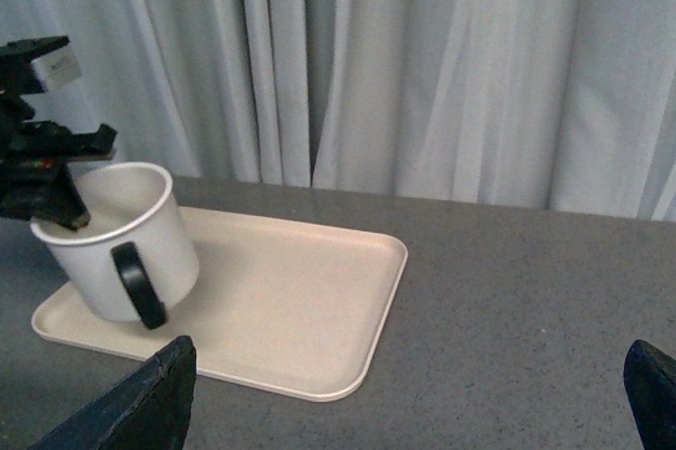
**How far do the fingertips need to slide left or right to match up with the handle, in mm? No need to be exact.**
166 mm left

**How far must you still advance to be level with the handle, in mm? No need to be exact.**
208 mm

